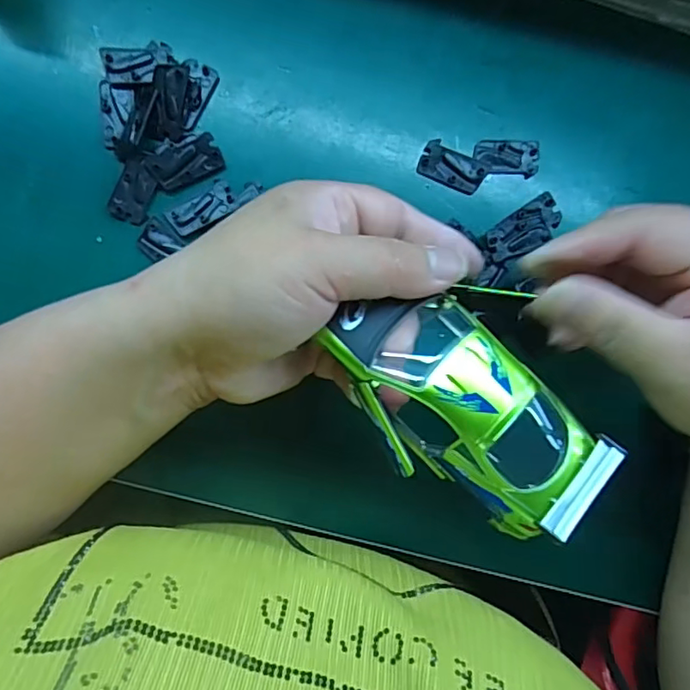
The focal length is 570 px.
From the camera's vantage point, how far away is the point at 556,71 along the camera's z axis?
0.987 ft

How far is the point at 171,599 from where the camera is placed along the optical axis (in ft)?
0.620

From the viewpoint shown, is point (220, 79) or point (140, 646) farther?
point (220, 79)

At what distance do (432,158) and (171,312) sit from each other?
0.533ft

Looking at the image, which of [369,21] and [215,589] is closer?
[215,589]

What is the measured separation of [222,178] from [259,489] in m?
0.158

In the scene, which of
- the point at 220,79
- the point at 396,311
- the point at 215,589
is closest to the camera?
the point at 215,589

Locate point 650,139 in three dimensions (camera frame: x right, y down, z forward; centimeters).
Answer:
(16.2, -10.9, 30.4)

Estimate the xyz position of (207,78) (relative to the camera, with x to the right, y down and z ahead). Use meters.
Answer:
(-0.068, -0.131, 0.282)

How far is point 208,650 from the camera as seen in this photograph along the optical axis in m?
0.180

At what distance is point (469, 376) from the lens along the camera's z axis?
8.16 inches

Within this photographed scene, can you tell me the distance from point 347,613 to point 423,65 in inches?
10.12

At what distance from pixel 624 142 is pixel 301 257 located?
0.211 meters

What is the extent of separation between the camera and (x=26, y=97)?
10.87 inches

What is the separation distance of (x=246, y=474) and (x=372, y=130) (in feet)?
0.612

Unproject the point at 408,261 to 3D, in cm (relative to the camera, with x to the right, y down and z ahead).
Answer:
(2.4, -3.1, 21.1)

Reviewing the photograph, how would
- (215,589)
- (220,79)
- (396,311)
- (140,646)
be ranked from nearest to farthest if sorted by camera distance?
(140,646), (215,589), (396,311), (220,79)

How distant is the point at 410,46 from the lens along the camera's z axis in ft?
0.957

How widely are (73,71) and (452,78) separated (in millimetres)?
188

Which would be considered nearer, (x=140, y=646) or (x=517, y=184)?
(x=140, y=646)

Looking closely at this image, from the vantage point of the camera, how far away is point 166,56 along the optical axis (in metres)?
0.274

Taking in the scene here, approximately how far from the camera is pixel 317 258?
196 mm

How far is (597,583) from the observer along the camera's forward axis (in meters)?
0.296
